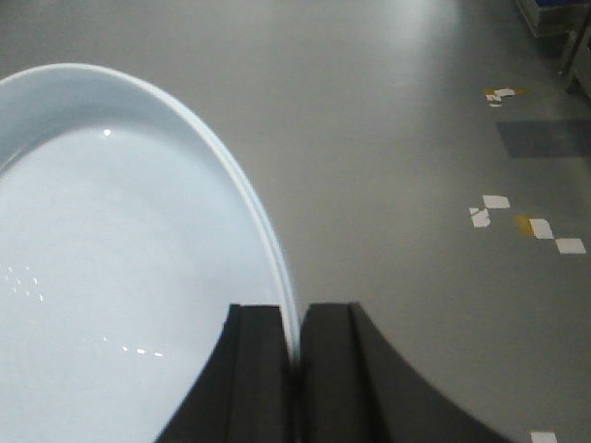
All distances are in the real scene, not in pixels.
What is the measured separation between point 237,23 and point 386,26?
2.122ft

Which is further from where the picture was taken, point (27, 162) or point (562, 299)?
point (562, 299)

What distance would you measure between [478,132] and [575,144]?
0.332 metres

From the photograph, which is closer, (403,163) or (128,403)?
(128,403)

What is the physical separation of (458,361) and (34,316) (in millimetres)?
1149

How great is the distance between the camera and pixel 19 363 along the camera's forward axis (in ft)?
0.553

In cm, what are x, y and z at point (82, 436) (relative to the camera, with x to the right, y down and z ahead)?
(-6.9, 7.0, 15.9)

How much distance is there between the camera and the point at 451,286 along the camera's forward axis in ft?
4.232

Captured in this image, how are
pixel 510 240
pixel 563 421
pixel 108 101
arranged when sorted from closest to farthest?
1. pixel 108 101
2. pixel 563 421
3. pixel 510 240

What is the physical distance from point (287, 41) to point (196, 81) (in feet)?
1.433

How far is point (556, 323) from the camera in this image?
47.94 inches

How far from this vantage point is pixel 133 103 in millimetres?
147

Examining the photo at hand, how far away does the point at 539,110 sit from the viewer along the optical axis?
1.766 m

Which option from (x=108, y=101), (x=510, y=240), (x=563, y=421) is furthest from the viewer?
(x=510, y=240)

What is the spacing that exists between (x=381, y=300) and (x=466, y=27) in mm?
1417

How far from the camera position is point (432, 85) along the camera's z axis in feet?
5.929

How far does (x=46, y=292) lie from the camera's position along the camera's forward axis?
17.0 cm

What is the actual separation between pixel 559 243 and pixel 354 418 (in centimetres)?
148.4

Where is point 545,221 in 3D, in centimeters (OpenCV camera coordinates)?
(73.9, -0.2, 143.2)

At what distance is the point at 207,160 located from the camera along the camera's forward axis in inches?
5.59

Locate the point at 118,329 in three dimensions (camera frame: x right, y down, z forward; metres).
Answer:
(-0.059, 0.036, 0.163)

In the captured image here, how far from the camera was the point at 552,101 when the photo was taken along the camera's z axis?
1.803 m

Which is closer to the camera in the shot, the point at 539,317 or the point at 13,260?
the point at 13,260
